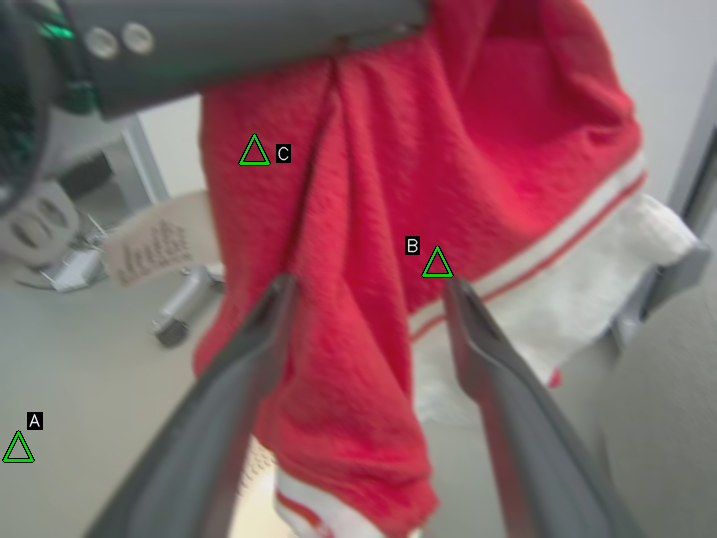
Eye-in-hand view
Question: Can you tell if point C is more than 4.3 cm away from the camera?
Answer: Yes

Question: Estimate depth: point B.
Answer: It's 12.1 cm away.

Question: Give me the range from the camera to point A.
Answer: Its depth is about 68.2 cm.

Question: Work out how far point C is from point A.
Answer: Just about 91.8 cm.

